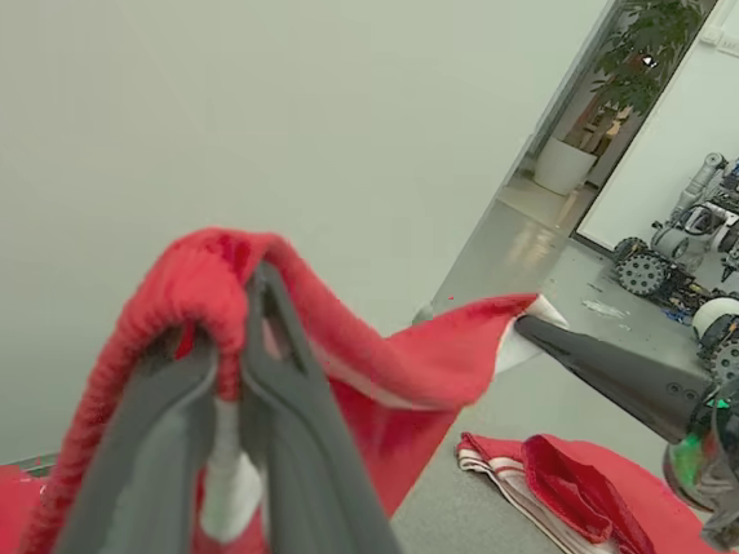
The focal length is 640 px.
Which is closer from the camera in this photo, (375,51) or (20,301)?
(20,301)

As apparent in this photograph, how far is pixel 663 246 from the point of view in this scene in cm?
386.8

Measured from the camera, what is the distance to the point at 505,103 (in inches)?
39.94

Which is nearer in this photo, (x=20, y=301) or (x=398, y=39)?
(x=20, y=301)

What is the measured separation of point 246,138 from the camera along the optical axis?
64.1 cm

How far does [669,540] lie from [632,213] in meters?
4.06

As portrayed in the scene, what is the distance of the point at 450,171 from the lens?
1.00 m

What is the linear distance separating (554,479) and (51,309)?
456 millimetres

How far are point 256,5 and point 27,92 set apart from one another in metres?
0.23

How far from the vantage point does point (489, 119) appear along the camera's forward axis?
100.5cm

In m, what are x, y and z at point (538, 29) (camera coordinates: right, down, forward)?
(0.235, -0.355, 0.964)

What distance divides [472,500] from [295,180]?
39.8 cm

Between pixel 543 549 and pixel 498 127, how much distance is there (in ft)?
2.29

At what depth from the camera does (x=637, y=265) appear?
383.2 centimetres

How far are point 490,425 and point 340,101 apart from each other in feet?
1.23

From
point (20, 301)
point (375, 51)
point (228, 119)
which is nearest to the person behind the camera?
point (20, 301)

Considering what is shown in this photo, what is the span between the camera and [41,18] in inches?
16.18

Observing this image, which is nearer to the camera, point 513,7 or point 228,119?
point 228,119

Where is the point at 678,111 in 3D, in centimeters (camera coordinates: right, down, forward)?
(177.6, -98.3, 417.7)

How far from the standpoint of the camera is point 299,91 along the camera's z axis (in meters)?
0.67

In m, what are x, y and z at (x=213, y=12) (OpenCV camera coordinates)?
(-0.132, -0.233, 0.527)

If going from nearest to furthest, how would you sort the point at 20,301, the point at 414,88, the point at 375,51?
1. the point at 20,301
2. the point at 375,51
3. the point at 414,88

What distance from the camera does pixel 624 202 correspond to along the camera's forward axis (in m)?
4.34
